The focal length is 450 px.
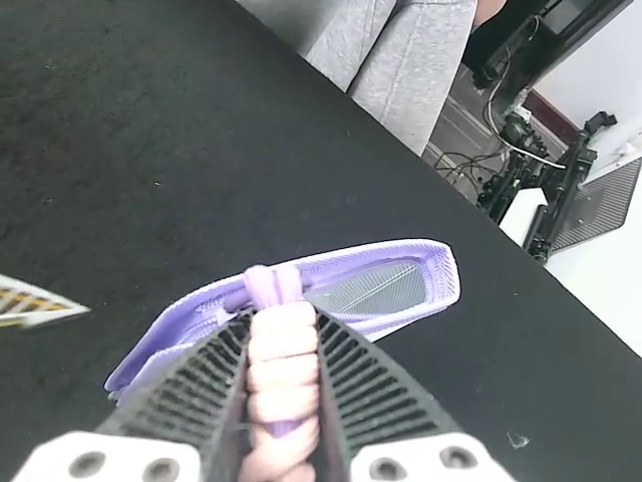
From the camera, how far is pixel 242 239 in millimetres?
394

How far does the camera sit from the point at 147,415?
0.283 ft

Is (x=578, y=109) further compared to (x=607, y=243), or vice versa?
(x=578, y=109)

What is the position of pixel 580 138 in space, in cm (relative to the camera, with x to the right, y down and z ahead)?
(70.7, -26.0, 122.1)

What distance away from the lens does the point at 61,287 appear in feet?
1.11

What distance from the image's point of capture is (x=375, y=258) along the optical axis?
0.508ft

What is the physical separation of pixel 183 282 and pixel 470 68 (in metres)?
1.17

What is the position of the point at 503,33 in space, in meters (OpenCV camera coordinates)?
(0.466, -0.502, 1.138)

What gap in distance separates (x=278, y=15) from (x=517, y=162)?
89.0cm

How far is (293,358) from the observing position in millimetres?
112

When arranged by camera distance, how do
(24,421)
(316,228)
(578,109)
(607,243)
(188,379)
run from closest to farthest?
1. (188,379)
2. (24,421)
3. (316,228)
4. (607,243)
5. (578,109)

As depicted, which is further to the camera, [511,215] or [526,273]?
[511,215]

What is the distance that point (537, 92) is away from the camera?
1383mm

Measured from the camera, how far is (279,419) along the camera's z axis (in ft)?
0.35

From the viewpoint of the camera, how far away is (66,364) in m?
0.32

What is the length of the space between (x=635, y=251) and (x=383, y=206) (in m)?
0.64

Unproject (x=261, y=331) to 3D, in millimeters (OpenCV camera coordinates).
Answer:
(-14, 24, 114)

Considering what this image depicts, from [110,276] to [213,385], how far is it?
0.940ft

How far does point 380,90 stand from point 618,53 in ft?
3.47

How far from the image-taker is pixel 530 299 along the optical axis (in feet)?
1.53

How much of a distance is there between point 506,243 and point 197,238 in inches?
12.52

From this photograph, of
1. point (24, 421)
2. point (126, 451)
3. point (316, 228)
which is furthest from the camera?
point (316, 228)

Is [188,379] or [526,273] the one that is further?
[526,273]
